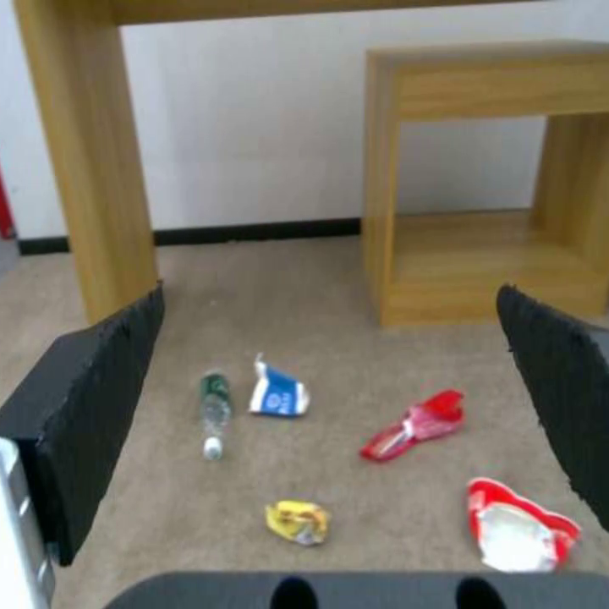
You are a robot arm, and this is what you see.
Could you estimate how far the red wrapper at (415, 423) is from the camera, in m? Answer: About 0.769 m.
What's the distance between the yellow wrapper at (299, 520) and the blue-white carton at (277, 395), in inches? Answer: About 9.1 in.
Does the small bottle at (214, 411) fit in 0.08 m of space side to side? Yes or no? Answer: Yes.
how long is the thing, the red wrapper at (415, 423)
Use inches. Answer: About 8.4 in.
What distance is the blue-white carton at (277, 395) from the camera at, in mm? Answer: About 836 mm.
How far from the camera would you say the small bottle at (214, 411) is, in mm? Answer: About 814 mm.
